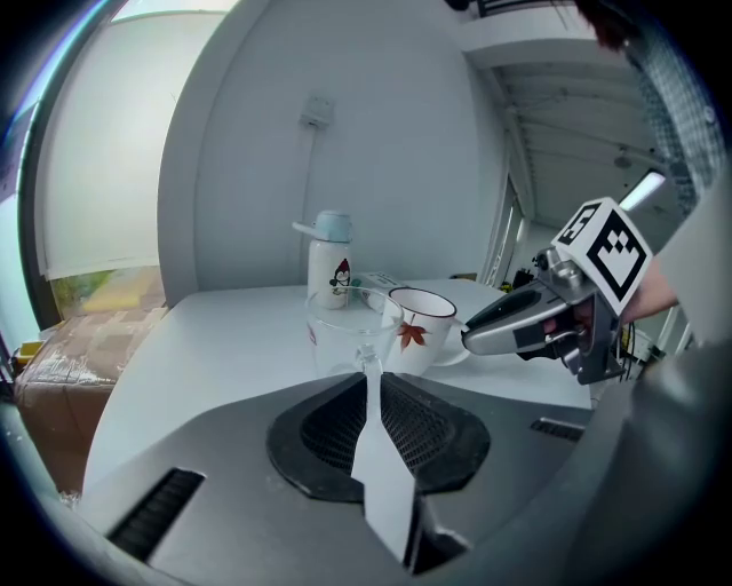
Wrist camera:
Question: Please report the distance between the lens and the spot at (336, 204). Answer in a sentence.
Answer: The depth is 504 millimetres.

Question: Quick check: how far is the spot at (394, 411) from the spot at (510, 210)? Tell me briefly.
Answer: Straight line: 3866 millimetres.

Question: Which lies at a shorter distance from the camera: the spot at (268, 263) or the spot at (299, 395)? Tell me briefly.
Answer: The spot at (299, 395).

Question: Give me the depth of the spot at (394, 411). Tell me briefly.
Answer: Looks like 86 millimetres.

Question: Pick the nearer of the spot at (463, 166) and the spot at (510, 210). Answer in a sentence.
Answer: The spot at (463, 166) is in front.

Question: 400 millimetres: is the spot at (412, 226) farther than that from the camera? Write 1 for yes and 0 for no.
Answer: 1

